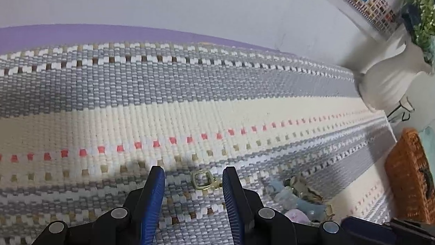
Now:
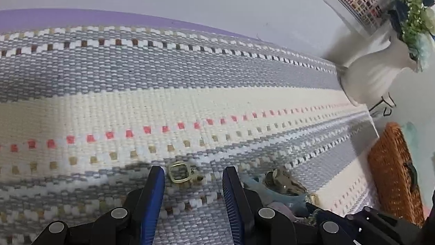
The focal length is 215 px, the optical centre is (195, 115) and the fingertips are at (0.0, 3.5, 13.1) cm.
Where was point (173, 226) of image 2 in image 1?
[195, 229]
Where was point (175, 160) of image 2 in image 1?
[199, 169]
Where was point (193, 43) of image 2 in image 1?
[214, 58]
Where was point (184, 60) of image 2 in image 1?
[206, 74]
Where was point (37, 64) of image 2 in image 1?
[67, 79]
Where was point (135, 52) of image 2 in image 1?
[160, 68]
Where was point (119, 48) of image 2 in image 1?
[145, 64]
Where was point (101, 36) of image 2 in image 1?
[127, 53]
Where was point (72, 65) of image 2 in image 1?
[101, 80]
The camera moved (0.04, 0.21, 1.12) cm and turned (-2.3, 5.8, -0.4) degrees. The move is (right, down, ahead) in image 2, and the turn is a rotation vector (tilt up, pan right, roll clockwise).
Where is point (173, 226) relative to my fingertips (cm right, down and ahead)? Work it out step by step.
Same point in image 1: (195, 229)
Lens distortion: too large to triangulate
Depth ≈ 11.8 cm
Right of the camera ≈ -1.4 cm
Down from the camera ≈ 6.7 cm
From the fingertips = (right, down, depth) − fingertips = (-1.4, 6.7, 11.8) − (0.0, 3.5, 13.1) = (-1.4, 3.2, -1.3) cm
Is that point where the fingertips would close? no
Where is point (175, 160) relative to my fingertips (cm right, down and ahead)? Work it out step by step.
Same point in image 1: (199, 169)
Lens distortion: small
With the camera's turn undone = (199, 169) rotated by (2.3, -5.8, 0.4) degrees = (177, 160)
Disparity in x = 177 − 175 = 2 px, too small to triangulate
Depth ≈ 14.0 cm
Right of the camera = (x − centre x) × depth / focal length = (175 − 195) × 14.0 / 215 = -1.3 cm
Down from the camera = (y − centre y) × depth / focal length = (160 − 115) × 14.0 / 215 = 2.9 cm
From the fingertips = (right, down, depth) − fingertips = (-1.3, 2.9, 14.0) − (0.0, 3.5, 13.1) = (-1.3, -0.6, 0.9) cm
Is that point where the fingertips would close? maybe
